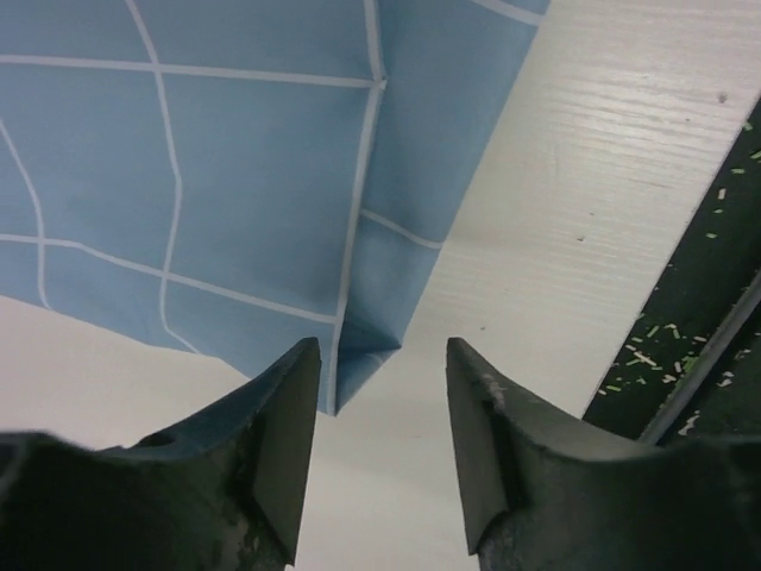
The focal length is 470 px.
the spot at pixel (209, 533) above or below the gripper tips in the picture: below
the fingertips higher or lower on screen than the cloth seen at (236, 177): lower
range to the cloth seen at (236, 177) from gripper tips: 4 inches
